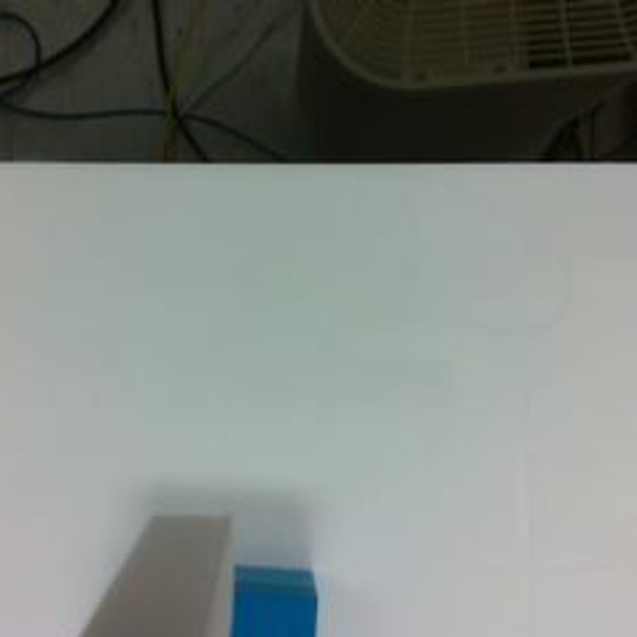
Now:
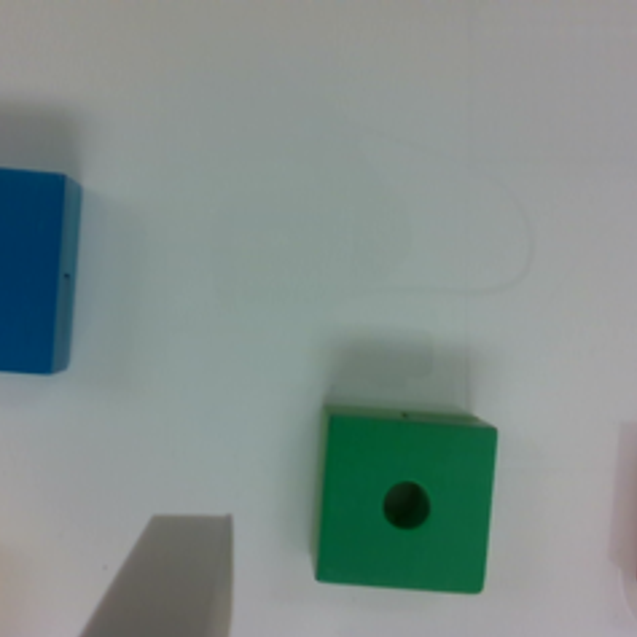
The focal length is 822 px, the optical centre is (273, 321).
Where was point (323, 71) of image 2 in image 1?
[549, 458]
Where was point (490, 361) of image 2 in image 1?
out of view
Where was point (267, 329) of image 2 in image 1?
out of view
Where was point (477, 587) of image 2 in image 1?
out of view
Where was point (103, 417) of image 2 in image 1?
out of view
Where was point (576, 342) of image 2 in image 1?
out of view
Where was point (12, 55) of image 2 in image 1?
[246, 449]
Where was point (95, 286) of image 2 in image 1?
out of view
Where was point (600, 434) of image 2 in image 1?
out of view
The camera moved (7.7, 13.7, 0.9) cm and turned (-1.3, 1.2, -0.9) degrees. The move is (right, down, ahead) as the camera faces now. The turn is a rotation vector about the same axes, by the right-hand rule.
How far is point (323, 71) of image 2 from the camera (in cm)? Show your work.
Match in image 1: (549, 458)
Lens distortion: small
Corrected for the turn = (549, 458) rotated by (1.3, -1.2, 0.9) degrees = (527, 442)
Shift in y = 442 - 71 = 371 px
Pixels from centre = 442 - 321 = 121 px
Depth = (focal length * move down - pixels from centre * move ahead) / shift = (822 * 13.7 - 121 * 0.9) / 371 = (11261.4 - 108.9) / 371 = 11152.5 / 371 = 30.1 cm
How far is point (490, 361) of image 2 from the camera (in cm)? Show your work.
Match in image 1: out of view, so can't triangulate
Depth by eye ≈ 30.6 cm
